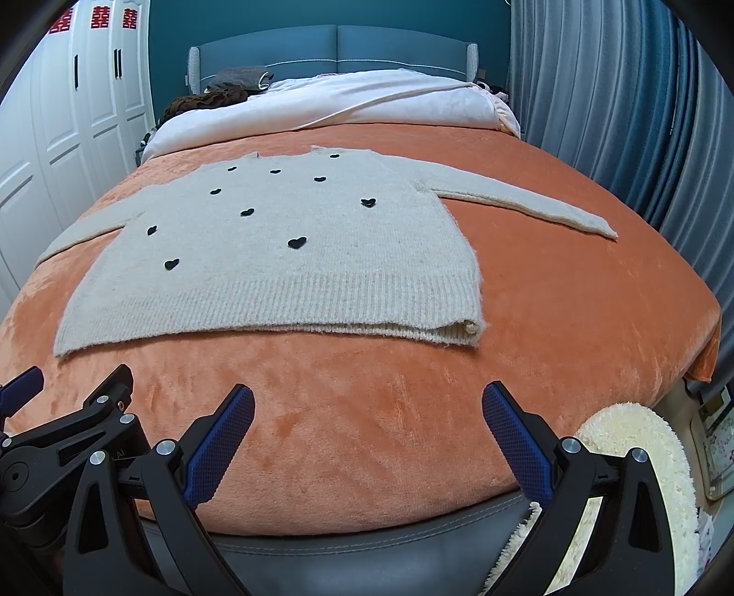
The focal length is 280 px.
Quick one: depth of the bed at [573, 293]? I need it in cm. Leave out the unit.
Answer:
26.5
Of the point at [174, 400] and the point at [568, 269], which is a longer way from the camera?
Answer:
point at [568, 269]
Does the point at [210, 132] or the point at [449, 387] sit farther from the camera?
Answer:
point at [210, 132]
Distance of the bed at [573, 293] relative to the point at [340, 215]? I need it in cm. Leave out the unit.
Answer:
29.1
Depth of the point at [340, 215] from the viewer? I need it in cm. Leave out the unit.
Answer:
32.9
I need to know which is nearer the camera, the point at [211, 344] or the point at [373, 276].
Answer:
point at [211, 344]
